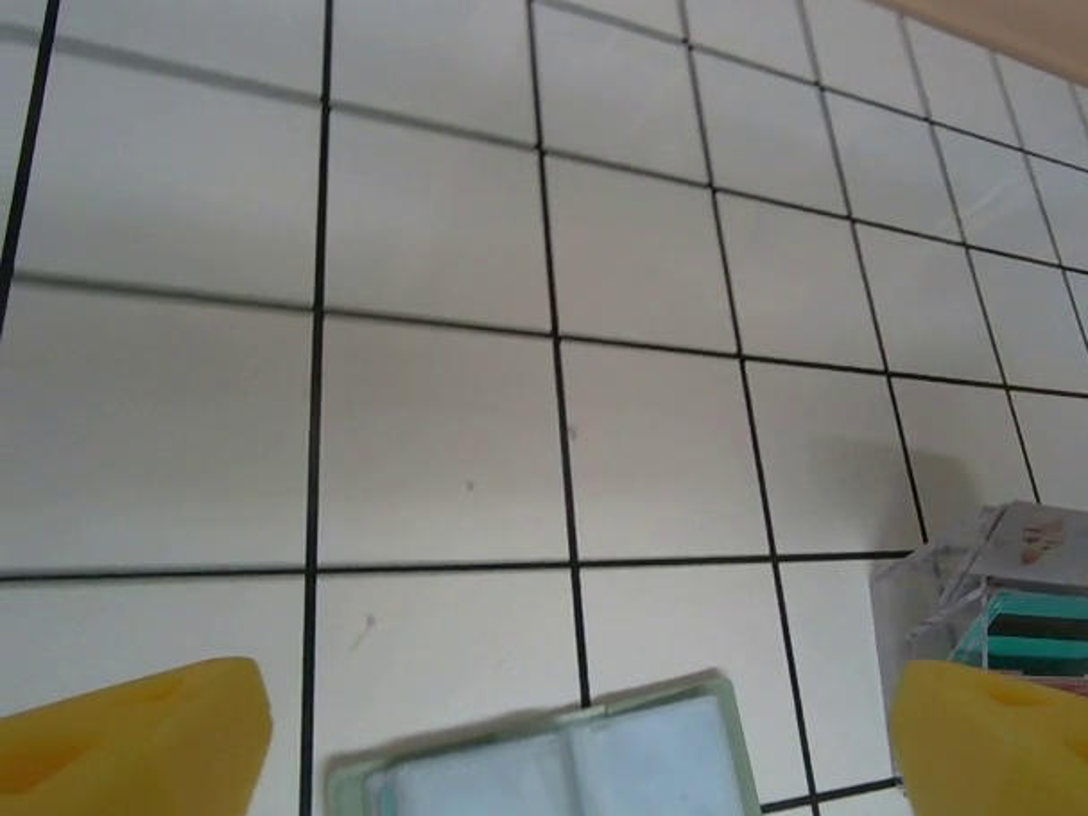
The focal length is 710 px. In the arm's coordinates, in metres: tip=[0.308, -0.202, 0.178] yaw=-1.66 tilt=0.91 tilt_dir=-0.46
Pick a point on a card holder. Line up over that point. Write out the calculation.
Card holder: pixel (556, 789)
Going straight down, the gripper lands at: (364, 700)
Offset right in the image ≈ 0.067 m
Offset up in the image ≈ -0.030 m
Image right, in the arm's axes = (cos(yaw), sin(yaw)) = (cos(-1.66), sin(-1.66)) = (-0.089, -0.996)
Image up, in the arm's axes = (-sin(yaw), cos(yaw)) = (0.996, -0.089)
Move = offset right × image right + offset up × image up = 0.067 × (-0.089, -0.996) + (-0.030) × (0.996, -0.089) = (-0.036, -0.064) m
New position = tip + move = (0.308, -0.202) + (-0.036, -0.064) = (0.272, -0.266) m
Length of the move = √((-0.036)² + (-0.064)²) = 0.073 m
Already lined up (within 0.02 m)? 0.073 ≥ 0.02, so no
